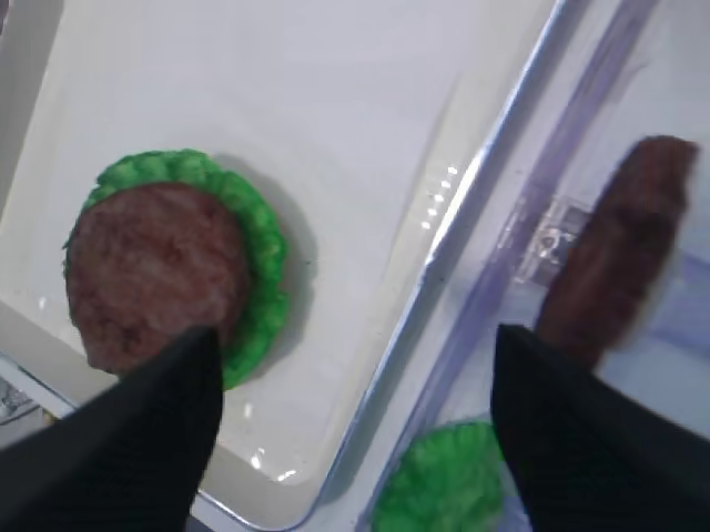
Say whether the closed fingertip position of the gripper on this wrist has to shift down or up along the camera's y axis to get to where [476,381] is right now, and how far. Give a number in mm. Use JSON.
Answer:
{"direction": "down", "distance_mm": 33}

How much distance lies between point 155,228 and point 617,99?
0.635 ft

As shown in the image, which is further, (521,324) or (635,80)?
(521,324)

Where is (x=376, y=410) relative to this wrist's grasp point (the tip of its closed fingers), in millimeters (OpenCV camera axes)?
(9, 50, 131)

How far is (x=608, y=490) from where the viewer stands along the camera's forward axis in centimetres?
7.2

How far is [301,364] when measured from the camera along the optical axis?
26.2cm

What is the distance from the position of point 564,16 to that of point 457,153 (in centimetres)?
6.5

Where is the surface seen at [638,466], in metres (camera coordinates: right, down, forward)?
(0.034, 0.026, 0.066)

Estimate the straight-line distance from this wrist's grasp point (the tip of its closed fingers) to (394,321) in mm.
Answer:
124

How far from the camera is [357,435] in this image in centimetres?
25.7

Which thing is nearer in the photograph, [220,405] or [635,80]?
[220,405]

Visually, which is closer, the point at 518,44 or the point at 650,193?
the point at 650,193

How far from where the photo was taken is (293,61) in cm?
24.8

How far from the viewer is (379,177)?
0.789 ft

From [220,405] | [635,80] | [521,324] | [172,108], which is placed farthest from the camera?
[172,108]

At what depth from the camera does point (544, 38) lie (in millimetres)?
209

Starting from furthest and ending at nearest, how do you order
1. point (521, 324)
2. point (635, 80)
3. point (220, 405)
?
point (521, 324) > point (635, 80) > point (220, 405)

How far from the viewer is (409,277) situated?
24.0 cm

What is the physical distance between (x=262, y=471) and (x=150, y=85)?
203 mm

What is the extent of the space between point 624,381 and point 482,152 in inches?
4.27

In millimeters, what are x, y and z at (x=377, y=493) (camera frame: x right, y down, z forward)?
(9, 112, 250)

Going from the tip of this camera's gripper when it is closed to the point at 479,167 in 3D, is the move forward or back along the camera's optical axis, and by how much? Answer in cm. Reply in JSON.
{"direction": "forward", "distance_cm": 10.1}

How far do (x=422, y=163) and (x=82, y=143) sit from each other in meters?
0.187

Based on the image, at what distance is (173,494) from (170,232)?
0.152 metres

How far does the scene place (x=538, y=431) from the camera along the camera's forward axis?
97 millimetres

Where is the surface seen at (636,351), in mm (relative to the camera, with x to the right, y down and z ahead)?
(110, 41, 217)

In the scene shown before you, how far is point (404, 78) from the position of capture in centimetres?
23.3
